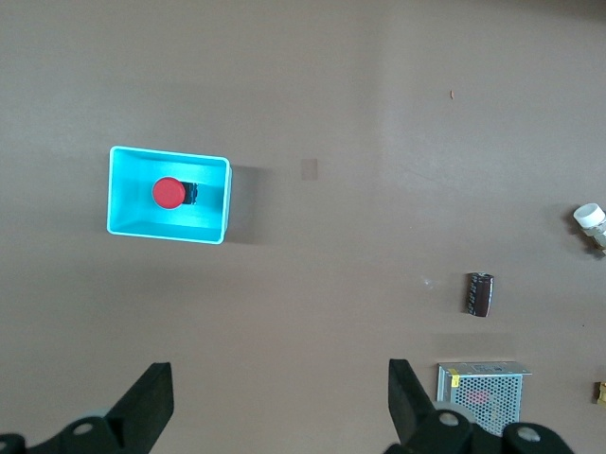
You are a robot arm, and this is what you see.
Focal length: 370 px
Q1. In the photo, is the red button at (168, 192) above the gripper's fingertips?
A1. Yes.

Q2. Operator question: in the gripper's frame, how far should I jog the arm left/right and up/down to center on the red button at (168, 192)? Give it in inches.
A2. Move 6.2 inches left and 3.3 inches up.

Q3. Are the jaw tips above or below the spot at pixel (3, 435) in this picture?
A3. In the picture, the jaw tips are above the spot at pixel (3, 435).

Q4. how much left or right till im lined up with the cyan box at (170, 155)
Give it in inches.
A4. I'd say 6.3 inches left.

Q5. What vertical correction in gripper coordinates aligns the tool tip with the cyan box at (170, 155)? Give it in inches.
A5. You'd move 5.2 inches up.

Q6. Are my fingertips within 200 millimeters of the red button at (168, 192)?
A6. No.

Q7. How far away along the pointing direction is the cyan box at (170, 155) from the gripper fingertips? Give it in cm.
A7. Around 31.1 centimeters to go.

